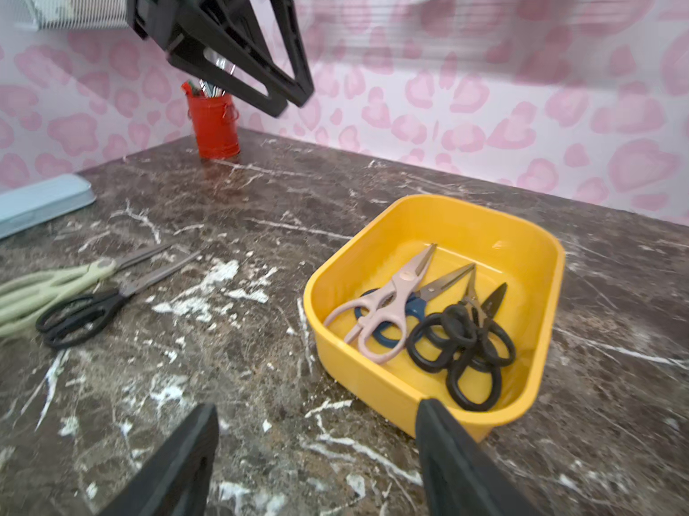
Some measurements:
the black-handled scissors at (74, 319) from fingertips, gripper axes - left: 9.2 in, then down: 4.0 in, then forward: 6.7 in
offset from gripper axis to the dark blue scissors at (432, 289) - right: 5.0 in, then down: 3.6 in
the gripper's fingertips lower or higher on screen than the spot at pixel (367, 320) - lower
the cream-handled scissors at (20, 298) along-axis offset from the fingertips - 7.8 in
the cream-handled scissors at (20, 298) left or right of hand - left
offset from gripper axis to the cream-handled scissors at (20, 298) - left: 12.3 in, then down: 3.9 in
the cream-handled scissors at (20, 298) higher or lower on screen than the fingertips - higher
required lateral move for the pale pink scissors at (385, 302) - right
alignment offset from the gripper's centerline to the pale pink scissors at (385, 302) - right: 2.8 in, then down: 3.5 in
